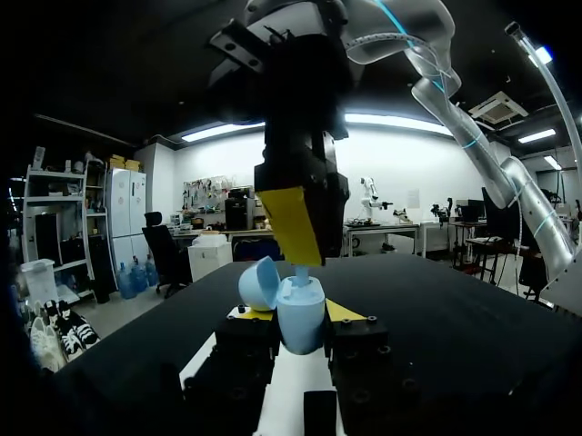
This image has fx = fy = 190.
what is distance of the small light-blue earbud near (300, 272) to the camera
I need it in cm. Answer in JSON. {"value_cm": 10.6}
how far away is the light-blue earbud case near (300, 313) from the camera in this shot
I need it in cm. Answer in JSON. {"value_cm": 8.9}
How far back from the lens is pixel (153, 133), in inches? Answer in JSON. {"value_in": 102.7}
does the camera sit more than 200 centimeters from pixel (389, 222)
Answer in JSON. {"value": true}
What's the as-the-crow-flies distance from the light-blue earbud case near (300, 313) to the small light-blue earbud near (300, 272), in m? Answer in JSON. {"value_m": 0.025}
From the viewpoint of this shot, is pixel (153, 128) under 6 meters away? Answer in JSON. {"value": true}
